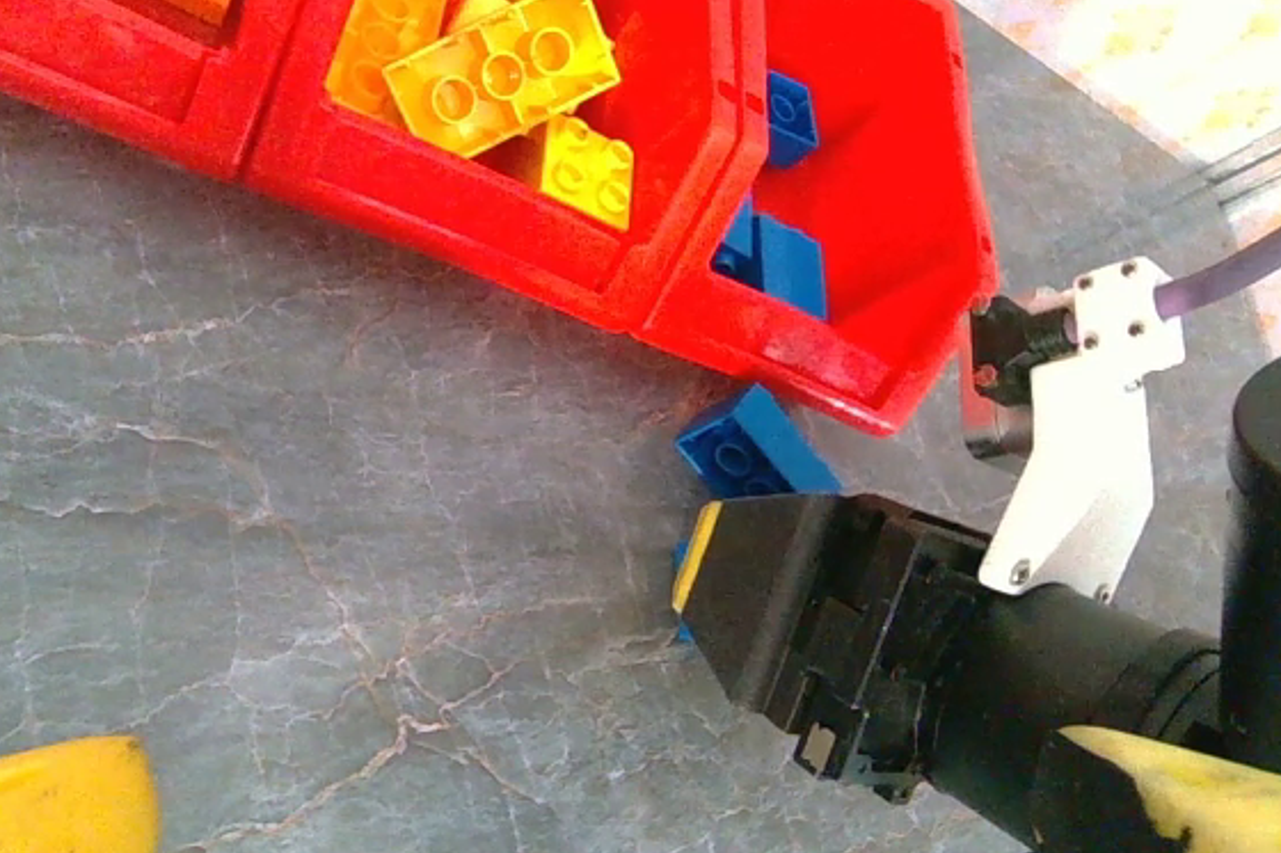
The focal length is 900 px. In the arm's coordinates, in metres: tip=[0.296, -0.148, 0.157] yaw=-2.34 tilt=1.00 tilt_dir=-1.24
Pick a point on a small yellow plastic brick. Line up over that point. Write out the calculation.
Small yellow plastic brick: pixel (579, 168)
Spot straight below the gripper: (230, 804)
Error right in the picture ~ 0.064 m
Error up in the picture ~ 0.177 m
Picture right, in the arm's axes = (cos(yaw), sin(yaw)) = (cos(-2.34), sin(-2.34)) = (-0.696, -0.718)
Picture up, in the arm's axes = (-sin(yaw), cos(yaw)) = (0.718, -0.696)
Move = error right * picture right + error up * picture up = 0.064 * (-0.696, -0.718) + 0.177 * (0.718, -0.696) = (0.083, -0.169) m
Goal = tip + move = (0.296, -0.148) + (0.083, -0.169) = (0.379, -0.317) m
Distance to move = sqrt(0.083**2 + (-0.169)**2) = 0.188 m
Lined up already (within 0.02 m)? 0.188 >= 0.02, so no
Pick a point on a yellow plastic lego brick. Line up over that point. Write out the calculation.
Yellow plastic lego brick: pixel (534, 60)
Spot straight below the gripper: (230, 804)
Error right in the picture ~ 0.041 m
Error up in the picture ~ 0.197 m
Picture right, in the arm's axes = (cos(yaw), sin(yaw)) = (cos(-2.34), sin(-2.34)) = (-0.696, -0.718)
Picture up, in the arm's axes = (-sin(yaw), cos(yaw)) = (0.718, -0.696)
Move = error right * picture right + error up * picture up = 0.041 * (-0.696, -0.718) + 0.197 * (0.718, -0.696) = (0.113, -0.167) m
Goal = tip + move = (0.296, -0.148) + (0.113, -0.167) = (0.409, -0.315) m
Distance to move = sqrt(0.113**2 + (-0.167)**2) = 0.202 m
Lined up already (within 0.02 m)? 0.202 >= 0.02, so no
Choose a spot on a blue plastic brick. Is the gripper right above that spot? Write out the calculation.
Blue plastic brick: pixel (794, 122)
Spot straight below the gripper: (230, 804)
Error right in the picture ~ 0.188 m
Error up in the picture ~ 0.273 m
Picture right, in the arm's axes = (cos(yaw), sin(yaw)) = (cos(-2.34), sin(-2.34)) = (-0.696, -0.718)
Picture up, in the arm's axes = (-sin(yaw), cos(yaw)) = (0.718, -0.696)
Move = error right * picture right + error up * picture up = 0.188 * (-0.696, -0.718) + 0.273 * (0.718, -0.696) = (0.065, -0.325) m
Goal = tip + move = (0.296, -0.148) + (0.065, -0.325) = (0.361, -0.473) m
Distance to move = sqrt(0.065**2 + (-0.325)**2) = 0.331 m
Lined up (within 0.02 m)? 0.331 >= 0.02, so no
